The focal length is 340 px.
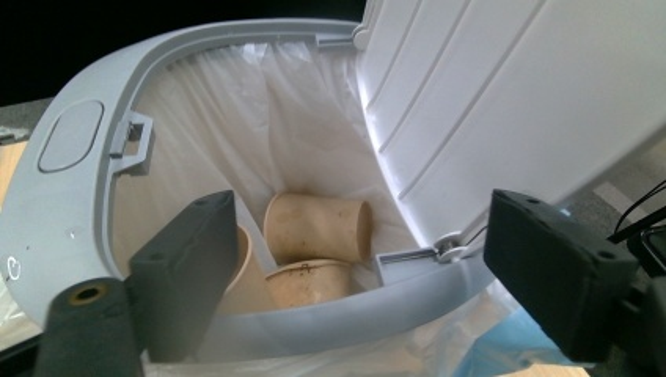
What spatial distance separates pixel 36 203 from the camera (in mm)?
124

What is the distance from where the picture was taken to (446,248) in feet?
0.40

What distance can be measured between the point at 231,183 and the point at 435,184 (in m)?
0.18

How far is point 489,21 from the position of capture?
118 millimetres

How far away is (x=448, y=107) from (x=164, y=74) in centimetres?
15.8

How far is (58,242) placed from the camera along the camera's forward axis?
0.11 m

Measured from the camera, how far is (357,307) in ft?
0.35

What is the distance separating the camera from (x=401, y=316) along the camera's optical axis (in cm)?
10.9

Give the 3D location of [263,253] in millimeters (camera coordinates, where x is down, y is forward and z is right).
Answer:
(56, 293, -59)

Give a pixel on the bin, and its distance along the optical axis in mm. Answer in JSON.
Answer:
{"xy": [74, 195], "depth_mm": 124}

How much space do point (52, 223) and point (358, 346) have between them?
0.11m

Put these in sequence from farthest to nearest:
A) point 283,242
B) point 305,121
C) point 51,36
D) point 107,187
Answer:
point 51,36
point 283,242
point 305,121
point 107,187

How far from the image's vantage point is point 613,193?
124.3cm

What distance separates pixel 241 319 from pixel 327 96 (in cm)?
17.9

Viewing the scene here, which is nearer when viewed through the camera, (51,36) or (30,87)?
(51,36)

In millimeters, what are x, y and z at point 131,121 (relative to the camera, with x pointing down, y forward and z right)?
(-31, 157, -93)

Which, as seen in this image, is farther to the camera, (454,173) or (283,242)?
(283,242)

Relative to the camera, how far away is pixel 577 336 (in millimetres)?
68
